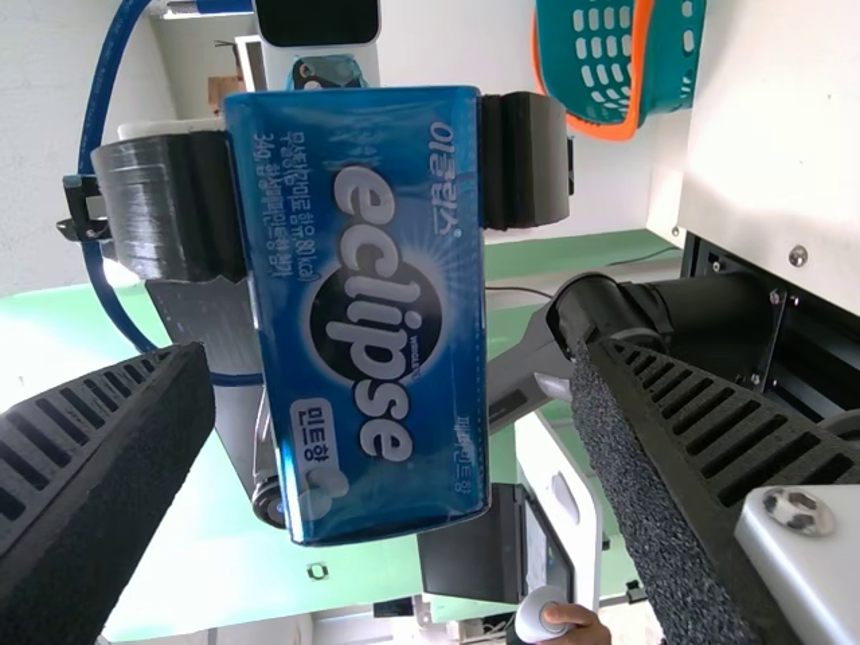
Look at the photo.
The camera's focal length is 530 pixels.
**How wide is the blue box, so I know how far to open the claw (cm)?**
about 3.7 cm

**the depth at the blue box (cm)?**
about 9.3 cm

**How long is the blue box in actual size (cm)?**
about 7.6 cm

